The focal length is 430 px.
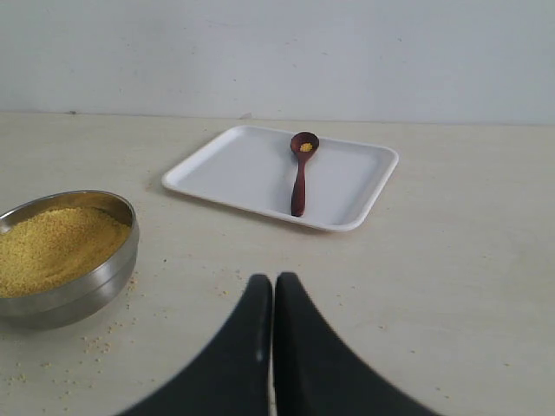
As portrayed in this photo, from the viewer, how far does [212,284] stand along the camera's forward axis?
389 millimetres

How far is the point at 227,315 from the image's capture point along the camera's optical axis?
0.359m

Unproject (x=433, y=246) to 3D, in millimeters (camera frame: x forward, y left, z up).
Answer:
(414, -152, -54)

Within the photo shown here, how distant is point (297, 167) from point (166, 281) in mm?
234

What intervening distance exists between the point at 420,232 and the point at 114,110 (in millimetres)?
569

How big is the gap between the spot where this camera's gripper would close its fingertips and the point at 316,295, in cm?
26.0

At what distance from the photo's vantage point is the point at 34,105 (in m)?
0.792

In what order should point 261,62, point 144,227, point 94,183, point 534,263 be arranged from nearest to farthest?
point 534,263
point 144,227
point 94,183
point 261,62

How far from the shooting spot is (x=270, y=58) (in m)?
0.643

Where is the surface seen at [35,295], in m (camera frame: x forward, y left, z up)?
(0.303, 0.168, -0.074)

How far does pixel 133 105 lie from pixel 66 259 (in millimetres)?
427

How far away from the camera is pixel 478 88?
1.978ft

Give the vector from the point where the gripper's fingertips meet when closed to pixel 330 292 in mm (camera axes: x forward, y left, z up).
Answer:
(253, -48, -57)

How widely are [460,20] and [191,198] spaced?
41.3 cm

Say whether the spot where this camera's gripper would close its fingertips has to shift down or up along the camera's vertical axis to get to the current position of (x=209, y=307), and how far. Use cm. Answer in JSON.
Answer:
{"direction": "down", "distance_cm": 6.9}

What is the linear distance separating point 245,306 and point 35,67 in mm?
803

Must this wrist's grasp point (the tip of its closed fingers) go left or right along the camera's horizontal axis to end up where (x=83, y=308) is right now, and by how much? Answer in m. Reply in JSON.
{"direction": "left", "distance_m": 0.148}

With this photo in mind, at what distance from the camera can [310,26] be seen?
0.604 meters

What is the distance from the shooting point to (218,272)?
403 millimetres

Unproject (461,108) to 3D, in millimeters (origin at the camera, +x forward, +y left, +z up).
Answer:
(624, -269, 118)

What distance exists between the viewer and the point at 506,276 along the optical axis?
0.377 meters

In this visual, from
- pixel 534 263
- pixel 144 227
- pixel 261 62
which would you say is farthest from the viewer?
pixel 261 62

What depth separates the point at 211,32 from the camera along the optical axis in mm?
641

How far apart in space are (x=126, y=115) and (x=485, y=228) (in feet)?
1.963

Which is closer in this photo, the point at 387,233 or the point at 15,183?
the point at 387,233

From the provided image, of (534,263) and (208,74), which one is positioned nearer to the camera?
(534,263)
